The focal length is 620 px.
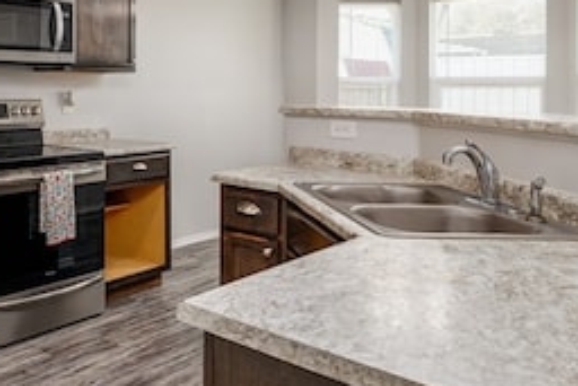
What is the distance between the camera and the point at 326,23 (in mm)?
6190

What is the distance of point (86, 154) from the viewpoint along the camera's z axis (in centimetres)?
327

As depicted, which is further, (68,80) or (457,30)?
(457,30)

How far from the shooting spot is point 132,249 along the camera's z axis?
407 centimetres

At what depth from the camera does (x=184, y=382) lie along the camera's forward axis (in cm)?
289

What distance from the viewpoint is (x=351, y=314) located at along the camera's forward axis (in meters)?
1.23

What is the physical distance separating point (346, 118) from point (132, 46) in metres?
1.68

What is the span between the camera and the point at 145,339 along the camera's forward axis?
3.28m

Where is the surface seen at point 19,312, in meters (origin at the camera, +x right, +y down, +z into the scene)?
(-1.35, 0.61, 2.99)

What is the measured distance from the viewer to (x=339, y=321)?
1.19m

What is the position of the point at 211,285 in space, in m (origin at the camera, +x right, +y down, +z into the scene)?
(-0.55, 0.60, 4.24)

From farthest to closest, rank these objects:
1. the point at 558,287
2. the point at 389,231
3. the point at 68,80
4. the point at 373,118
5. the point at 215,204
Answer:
the point at 215,204
the point at 68,80
the point at 373,118
the point at 389,231
the point at 558,287

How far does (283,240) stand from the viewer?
266cm

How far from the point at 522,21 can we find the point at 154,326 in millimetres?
4436

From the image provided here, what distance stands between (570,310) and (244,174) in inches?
64.7

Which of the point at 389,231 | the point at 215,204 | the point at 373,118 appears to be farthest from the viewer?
the point at 215,204

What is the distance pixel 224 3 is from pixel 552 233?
4062 millimetres

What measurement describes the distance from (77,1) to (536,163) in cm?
263

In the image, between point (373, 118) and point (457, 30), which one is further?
point (457, 30)

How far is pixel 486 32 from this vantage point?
624 cm

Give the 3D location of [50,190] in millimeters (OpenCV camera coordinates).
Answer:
(-1221, 3, 3027)

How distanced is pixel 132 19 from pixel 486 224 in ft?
8.75

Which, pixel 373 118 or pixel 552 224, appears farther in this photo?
pixel 373 118
